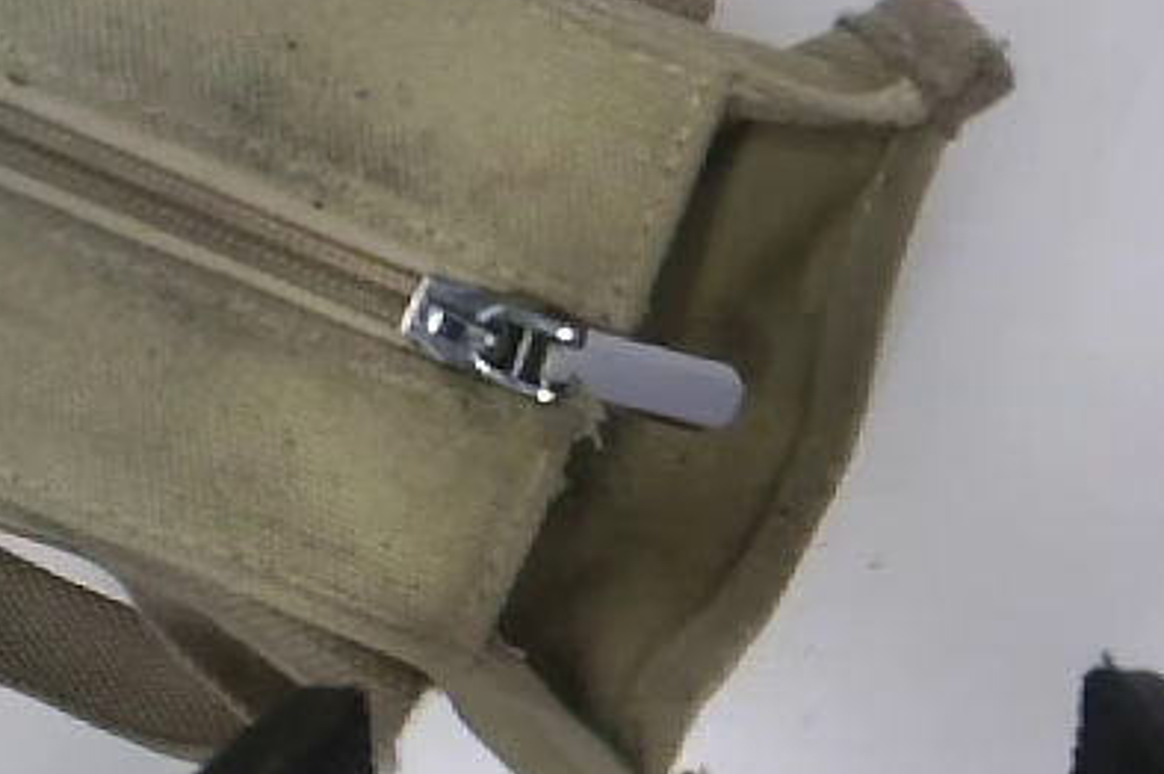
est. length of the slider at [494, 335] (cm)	4
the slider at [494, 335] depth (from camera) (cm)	18
